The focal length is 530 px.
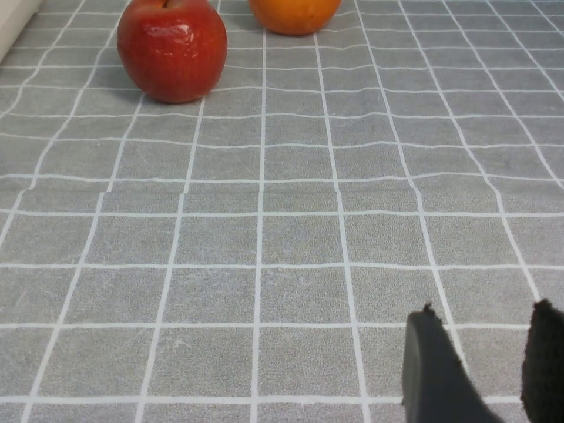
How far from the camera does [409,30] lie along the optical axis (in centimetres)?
55.5

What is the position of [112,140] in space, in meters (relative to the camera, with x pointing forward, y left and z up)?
(0.393, 0.125, 0.053)

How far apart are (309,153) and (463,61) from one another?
0.211 meters

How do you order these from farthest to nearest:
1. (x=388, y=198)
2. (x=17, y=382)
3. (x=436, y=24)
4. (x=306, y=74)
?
1. (x=436, y=24)
2. (x=306, y=74)
3. (x=388, y=198)
4. (x=17, y=382)

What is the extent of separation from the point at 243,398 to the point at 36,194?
0.200 metres

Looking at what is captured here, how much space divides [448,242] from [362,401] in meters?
0.119

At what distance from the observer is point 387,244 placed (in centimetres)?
31.4

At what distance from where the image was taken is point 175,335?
0.265 m

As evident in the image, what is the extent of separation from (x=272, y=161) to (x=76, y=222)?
0.450 feet

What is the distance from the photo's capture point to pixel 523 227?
32.6 cm

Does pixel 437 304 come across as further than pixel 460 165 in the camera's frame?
No

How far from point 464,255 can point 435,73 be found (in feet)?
0.766

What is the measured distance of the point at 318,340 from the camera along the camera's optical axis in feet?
0.865

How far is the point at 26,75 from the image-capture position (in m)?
0.469

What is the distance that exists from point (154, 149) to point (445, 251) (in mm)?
212

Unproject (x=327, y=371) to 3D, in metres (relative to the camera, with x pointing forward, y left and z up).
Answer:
(0.250, -0.021, -0.076)

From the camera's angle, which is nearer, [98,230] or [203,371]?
[203,371]

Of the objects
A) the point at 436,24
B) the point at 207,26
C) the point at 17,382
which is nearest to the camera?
the point at 17,382

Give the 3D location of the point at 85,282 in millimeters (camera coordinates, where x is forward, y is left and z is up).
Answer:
(290, 107, -39)

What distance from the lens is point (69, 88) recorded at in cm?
45.1

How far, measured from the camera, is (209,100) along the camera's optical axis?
441 mm

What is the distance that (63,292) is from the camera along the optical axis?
0.284 m

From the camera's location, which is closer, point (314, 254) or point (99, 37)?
point (314, 254)
